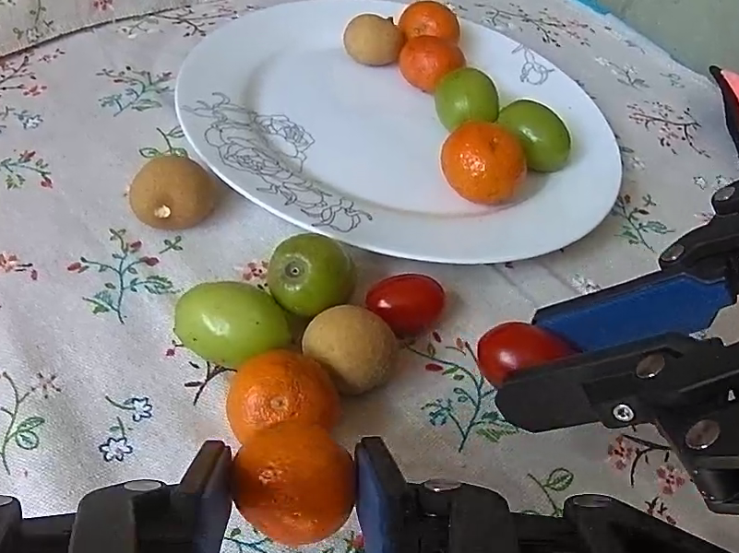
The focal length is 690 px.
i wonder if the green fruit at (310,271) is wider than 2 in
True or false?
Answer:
false
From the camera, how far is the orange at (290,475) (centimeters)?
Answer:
14 cm
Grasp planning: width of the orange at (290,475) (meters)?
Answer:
0.03 m
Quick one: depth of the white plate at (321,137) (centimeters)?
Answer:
29 cm
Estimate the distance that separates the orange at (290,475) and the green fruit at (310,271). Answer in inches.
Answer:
3 in
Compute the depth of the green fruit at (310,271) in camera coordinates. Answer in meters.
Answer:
0.21 m
